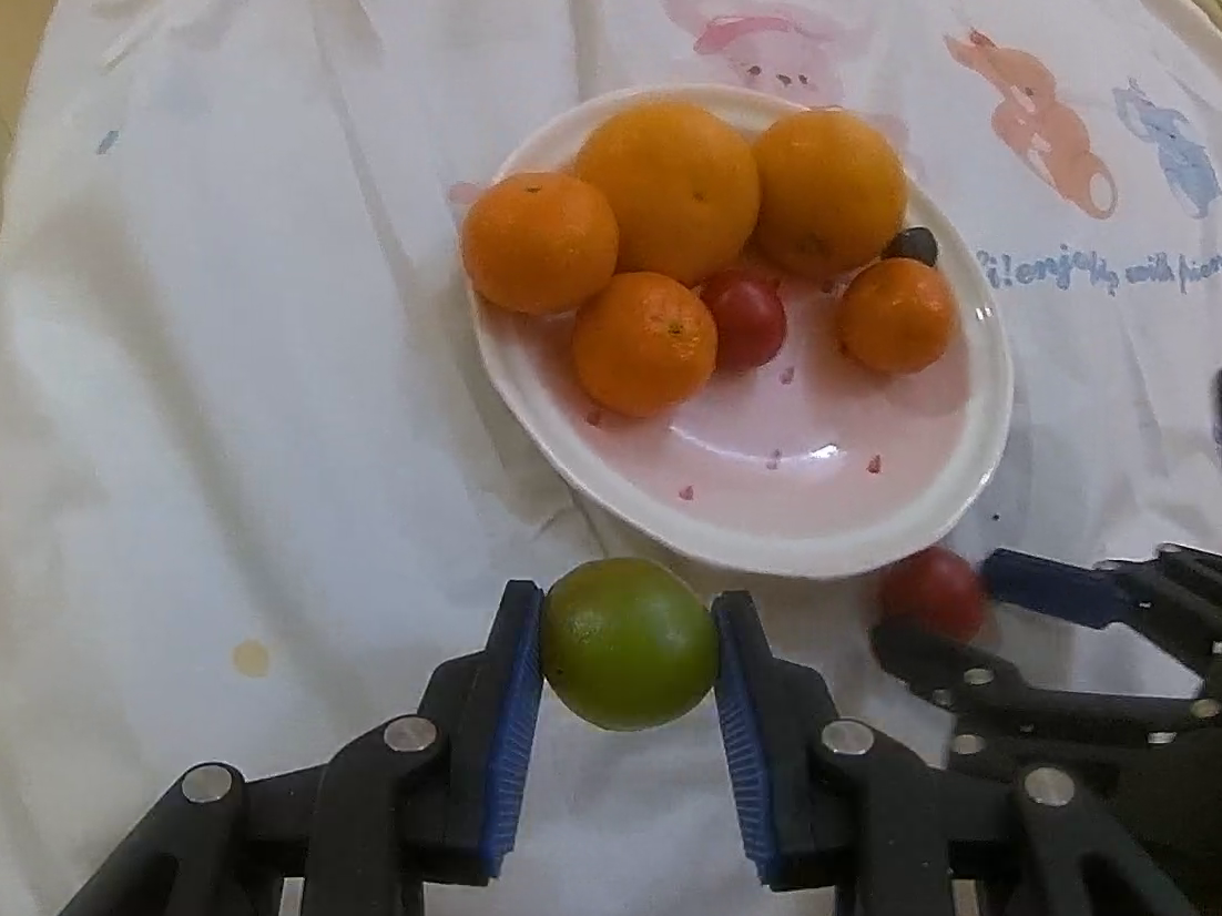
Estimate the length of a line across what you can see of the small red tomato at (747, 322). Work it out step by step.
Actual size ≈ 3.4 cm
Endpoints: (735, 267), (757, 367)
Size in the image = √((757 - 735)² + (367 - 267)²) = 102 px
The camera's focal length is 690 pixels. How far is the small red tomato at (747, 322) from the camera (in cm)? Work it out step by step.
Depth = focal length · actual size / size in the image = 690 · 3.4 / 102 = 23.0 cm
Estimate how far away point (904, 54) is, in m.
0.308
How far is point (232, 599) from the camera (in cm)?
15.7
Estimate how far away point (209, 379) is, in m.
0.169
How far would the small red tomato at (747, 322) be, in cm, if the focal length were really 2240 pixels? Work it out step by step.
Depth = focal length · actual size / size in the image = 2240 · 3.4 / 102 = 74.7 cm
